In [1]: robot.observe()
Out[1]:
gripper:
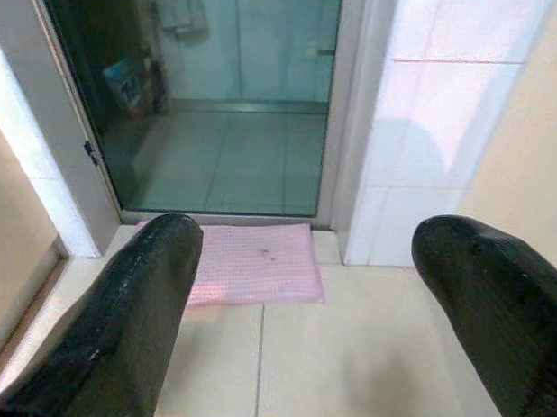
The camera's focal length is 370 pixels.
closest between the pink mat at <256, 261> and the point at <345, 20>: point at <345, 20>
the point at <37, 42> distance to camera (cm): 72.1
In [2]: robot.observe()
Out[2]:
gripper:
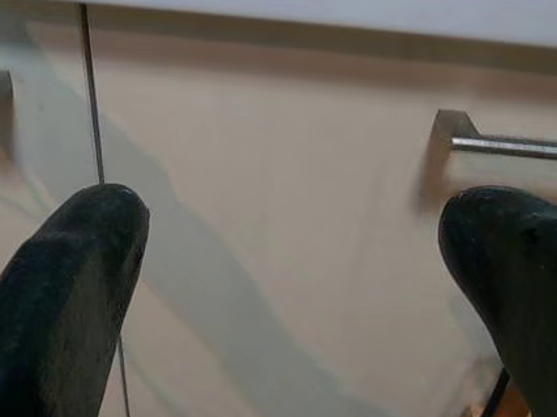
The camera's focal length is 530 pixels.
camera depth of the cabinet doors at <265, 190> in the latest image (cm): 31.4
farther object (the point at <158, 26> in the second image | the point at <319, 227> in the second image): point at <319, 227> in the second image
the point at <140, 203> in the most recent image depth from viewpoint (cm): 9.8
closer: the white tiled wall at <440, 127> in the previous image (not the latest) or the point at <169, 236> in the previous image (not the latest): point at <169, 236> in the previous image (not the latest)
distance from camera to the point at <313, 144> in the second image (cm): 29.2
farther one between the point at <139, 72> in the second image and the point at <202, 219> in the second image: point at <202, 219> in the second image
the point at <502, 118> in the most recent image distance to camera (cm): 27.6
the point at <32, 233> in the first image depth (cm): 85.7
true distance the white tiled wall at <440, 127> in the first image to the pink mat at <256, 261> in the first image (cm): 54.9
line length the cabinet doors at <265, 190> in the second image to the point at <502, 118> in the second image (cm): 13.4
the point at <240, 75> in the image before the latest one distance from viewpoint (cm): 85.4
